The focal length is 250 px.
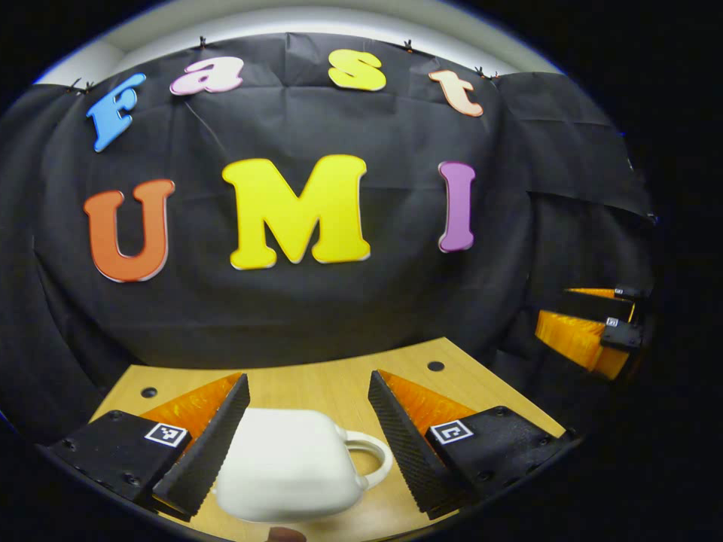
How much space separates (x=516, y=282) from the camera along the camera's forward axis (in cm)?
82.5

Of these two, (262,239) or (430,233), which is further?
(430,233)

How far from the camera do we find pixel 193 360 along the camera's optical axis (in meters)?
0.491

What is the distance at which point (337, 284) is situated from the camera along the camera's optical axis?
57.8 cm

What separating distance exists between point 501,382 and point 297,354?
60.3 cm

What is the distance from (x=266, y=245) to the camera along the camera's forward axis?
0.497 meters

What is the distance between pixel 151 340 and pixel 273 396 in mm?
383

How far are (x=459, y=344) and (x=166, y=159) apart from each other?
1105 mm

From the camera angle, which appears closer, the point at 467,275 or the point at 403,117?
the point at 403,117

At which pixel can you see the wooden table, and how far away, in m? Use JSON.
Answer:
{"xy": [315, 384], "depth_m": 0.544}

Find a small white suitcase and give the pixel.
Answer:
[285, 467]

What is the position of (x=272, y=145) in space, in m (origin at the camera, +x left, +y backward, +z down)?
(0.188, -0.449, -0.330)

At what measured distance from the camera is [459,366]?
0.629 m

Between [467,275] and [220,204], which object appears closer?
[220,204]

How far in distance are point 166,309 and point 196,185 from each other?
357 mm

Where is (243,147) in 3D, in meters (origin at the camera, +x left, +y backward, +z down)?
(0.251, -0.426, -0.327)

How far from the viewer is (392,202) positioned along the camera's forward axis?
0.580 metres

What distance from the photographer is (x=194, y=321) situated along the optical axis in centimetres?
47.2

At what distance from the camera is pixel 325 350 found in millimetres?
621
